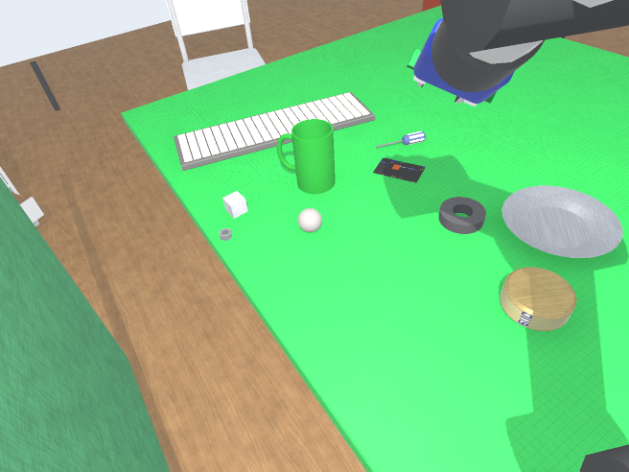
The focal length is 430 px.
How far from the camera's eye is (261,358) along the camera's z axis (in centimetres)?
157.1

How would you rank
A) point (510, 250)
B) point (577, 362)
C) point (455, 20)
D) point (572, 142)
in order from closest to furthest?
point (455, 20), point (577, 362), point (510, 250), point (572, 142)

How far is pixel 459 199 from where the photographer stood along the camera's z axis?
0.73 m

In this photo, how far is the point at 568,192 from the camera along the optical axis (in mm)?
726

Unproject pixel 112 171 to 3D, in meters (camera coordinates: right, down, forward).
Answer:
(-1.198, -0.384, 2.523)

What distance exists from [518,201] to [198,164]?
602 millimetres

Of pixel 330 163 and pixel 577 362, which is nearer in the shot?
pixel 577 362

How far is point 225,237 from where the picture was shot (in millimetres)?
716

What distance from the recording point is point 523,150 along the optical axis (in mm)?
850

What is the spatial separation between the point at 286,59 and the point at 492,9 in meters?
1.12

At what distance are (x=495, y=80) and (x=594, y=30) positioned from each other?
0.09 m

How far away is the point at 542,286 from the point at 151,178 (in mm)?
2267

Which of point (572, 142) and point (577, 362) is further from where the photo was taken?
point (572, 142)

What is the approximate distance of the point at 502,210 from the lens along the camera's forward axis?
2.303ft

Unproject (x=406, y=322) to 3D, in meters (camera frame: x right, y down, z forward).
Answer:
(0.123, 0.117, 0.585)

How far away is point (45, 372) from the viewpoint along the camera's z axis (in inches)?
26.49

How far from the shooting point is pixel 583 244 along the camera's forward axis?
660mm
